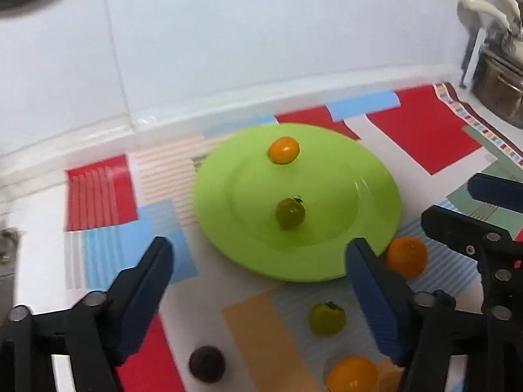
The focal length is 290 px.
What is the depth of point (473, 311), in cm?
19.7
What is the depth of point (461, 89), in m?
0.563
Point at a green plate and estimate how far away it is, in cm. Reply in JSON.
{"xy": [371, 223], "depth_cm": 26.9}
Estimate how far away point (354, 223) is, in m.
0.278
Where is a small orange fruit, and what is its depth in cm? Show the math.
Location: (284, 150)
Edges: (268, 150), (299, 150)
Size in pixels = 299 − 268 = 31 px
Real size ≈ 3.7 cm
Distance from the camera = focal length × real size / size in pixels = 290 × 3.7 / 31 = 34.6 cm
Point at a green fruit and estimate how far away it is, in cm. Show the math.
Location: (290, 213)
Edges: (283, 199), (297, 227)
Size in pixels = √((297 − 283)² + (227 − 199)²) = 31 px
Real size ≈ 3.0 cm
Distance from the camera = focal length × real size / size in pixels = 290 × 3.0 / 31 = 28.1 cm
